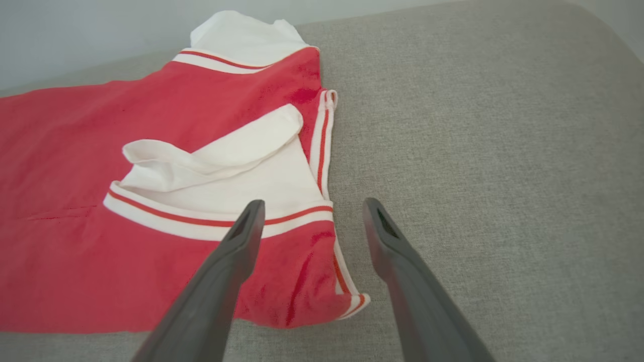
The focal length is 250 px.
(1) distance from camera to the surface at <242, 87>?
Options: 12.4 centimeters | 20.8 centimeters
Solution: 20.8 centimeters
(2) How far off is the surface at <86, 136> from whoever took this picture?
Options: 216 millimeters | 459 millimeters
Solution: 216 millimeters
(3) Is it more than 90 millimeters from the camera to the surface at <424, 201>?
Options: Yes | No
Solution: Yes
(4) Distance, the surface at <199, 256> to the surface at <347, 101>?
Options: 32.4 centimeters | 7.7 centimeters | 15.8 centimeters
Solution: 15.8 centimeters
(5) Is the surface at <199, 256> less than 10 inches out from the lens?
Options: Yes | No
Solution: Yes
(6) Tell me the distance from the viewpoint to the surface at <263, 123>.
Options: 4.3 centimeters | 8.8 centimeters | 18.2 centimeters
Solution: 18.2 centimeters
